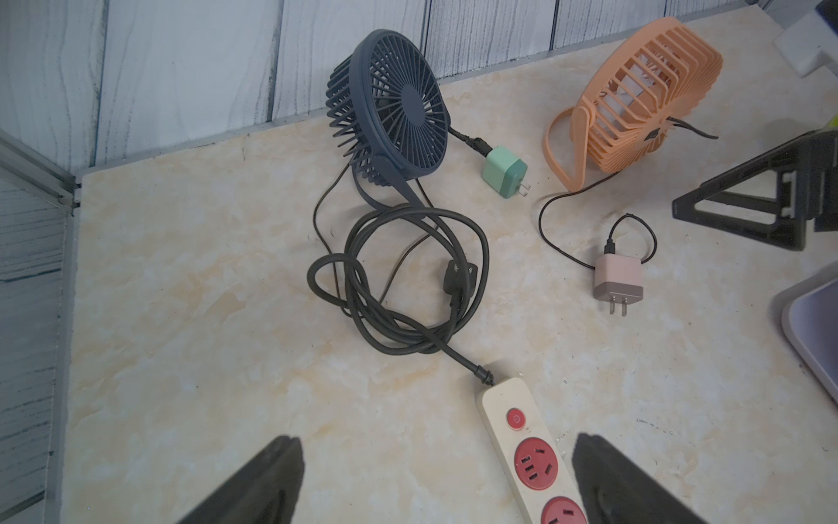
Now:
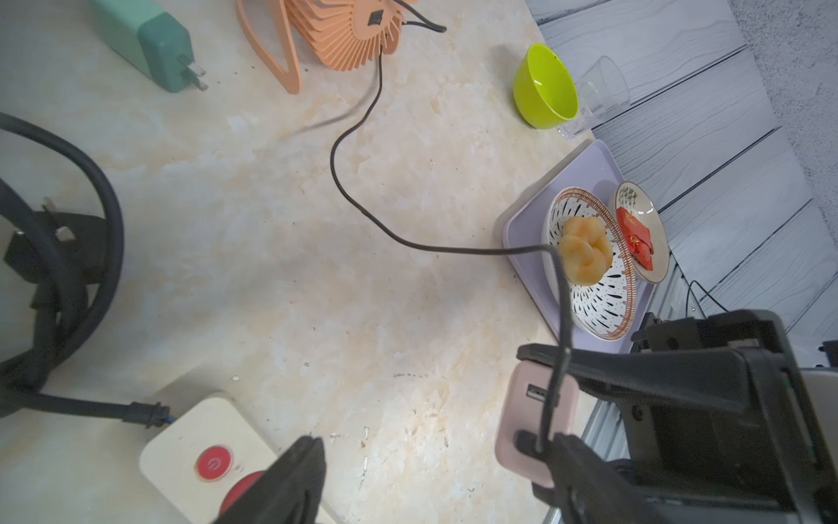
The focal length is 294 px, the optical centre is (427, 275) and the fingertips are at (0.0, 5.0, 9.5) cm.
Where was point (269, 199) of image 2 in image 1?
[550, 260]
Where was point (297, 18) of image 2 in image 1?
[593, 147]
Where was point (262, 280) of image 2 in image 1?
[542, 313]
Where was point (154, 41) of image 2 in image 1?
[512, 174]
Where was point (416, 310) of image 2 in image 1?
[663, 368]
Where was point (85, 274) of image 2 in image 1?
[470, 292]
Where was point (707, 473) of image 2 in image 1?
out of view
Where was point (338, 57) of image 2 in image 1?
[614, 165]
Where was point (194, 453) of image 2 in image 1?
[506, 407]
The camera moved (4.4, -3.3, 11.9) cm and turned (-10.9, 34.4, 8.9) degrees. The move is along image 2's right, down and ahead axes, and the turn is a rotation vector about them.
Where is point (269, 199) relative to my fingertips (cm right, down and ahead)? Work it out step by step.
Same point in image 1: (550, 260)
Lens distortion: small
With the camera's turn undone = (550, 260) rotated by (10.9, -34.4, -8.9) degrees = (359, 199)
Shift in x = 359 − 269 = 90 px
Pixels from centre = 359 − 427 = -68 px
Depth = (focal length × move right − pixels from centre × move ahead) / shift = (294 × 4.4 − (-68) × 11.9) / 90 = (1293.6 − (-809.2)) / 90 = 2102.8 / 90 = 23.4 cm
Right of the camera ≈ -12.7 cm
Down from the camera ≈ -5.7 cm
From the fingertips = (right, down, depth) − fingertips = (-12.7, -5.7, 23.4) − (0.0, 5.0, 9.5) = (-12.7, -10.7, 13.9) cm
Is that point where the fingertips would close? no
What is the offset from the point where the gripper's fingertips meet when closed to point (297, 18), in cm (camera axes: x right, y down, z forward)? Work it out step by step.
Same point in image 1: (593, 147)
Lens distortion: small
With the camera's turn undone = (593, 147) rotated by (10.9, -34.4, -8.9) degrees = (383, 82)
Shift in x = 383 − 297 = 86 px
Pixels from centre = 383 − 427 = -44 px
Depth = (focal length × move right − pixels from centre × move ahead) / shift = (294 × 4.4 − (-44) × 11.9) / 86 = (1293.6 − (-523.6)) / 86 = 1817.2 / 86 = 21.1 cm
Right of the camera ≈ -9.3 cm
Down from the camera ≈ -17.3 cm
From the fingertips = (right, down, depth) − fingertips = (-9.3, -17.3, 21.1) − (0.0, 5.0, 9.5) = (-9.3, -22.3, 11.6) cm
Is that point where the fingertips would close? no
